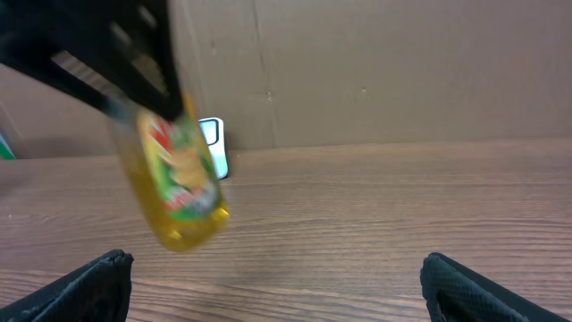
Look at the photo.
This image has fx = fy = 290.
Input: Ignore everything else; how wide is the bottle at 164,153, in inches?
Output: Something like 2.1in.
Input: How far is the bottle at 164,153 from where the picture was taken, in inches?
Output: It's roughly 7.3in from the lens.
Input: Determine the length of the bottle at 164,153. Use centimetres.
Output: Best guess, 9.8cm.
